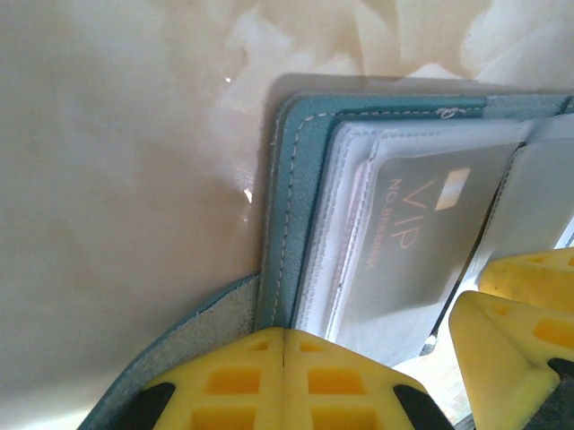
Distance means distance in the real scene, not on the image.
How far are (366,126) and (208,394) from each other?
0.056 m

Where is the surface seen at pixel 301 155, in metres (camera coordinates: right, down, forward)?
(0.004, -0.012, 0.066)

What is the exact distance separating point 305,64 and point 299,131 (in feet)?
0.038

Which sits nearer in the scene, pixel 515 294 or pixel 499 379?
pixel 499 379

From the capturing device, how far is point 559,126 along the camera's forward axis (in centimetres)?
10.3

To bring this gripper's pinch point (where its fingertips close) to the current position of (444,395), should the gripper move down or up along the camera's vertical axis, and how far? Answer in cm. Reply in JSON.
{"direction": "down", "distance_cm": 8.0}

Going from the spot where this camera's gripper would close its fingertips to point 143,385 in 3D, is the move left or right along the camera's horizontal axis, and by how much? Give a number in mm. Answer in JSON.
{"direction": "left", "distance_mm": 26}

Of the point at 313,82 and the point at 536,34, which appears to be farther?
the point at 536,34

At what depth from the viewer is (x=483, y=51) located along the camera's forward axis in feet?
0.272

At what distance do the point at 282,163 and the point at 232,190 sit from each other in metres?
0.011

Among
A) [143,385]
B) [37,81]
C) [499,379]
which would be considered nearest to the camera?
[37,81]

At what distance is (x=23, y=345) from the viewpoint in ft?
0.204

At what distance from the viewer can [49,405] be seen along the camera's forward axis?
0.072 m

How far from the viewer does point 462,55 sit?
8.0 cm

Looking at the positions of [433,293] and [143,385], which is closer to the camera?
[143,385]

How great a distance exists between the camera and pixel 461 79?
84 millimetres

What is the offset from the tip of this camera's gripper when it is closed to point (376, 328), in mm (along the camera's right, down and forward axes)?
(28, -1, 12)

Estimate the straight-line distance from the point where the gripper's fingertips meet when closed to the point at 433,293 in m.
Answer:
0.053

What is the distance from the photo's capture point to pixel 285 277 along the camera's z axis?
79 millimetres

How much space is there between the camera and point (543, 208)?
0.407ft

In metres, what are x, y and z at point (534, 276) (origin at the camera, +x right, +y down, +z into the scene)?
(0.082, 0.019, 0.113)

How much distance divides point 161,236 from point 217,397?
3.0cm

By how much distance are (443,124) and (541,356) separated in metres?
0.056

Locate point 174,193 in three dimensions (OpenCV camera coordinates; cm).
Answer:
(-1.9, -0.4, 6.2)

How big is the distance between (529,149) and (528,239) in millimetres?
49

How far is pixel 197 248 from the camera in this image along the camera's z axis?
0.071 m

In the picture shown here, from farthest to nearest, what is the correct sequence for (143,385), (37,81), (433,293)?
(433,293) > (143,385) > (37,81)
